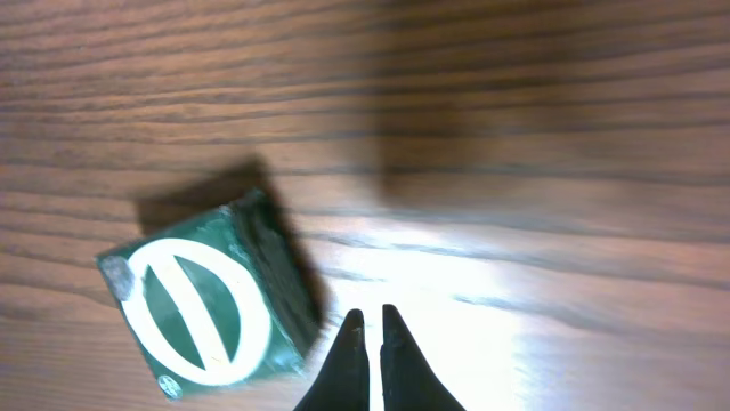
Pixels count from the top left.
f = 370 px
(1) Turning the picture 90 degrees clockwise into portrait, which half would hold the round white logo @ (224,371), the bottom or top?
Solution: Top
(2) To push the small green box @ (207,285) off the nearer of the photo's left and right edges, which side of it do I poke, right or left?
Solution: Right
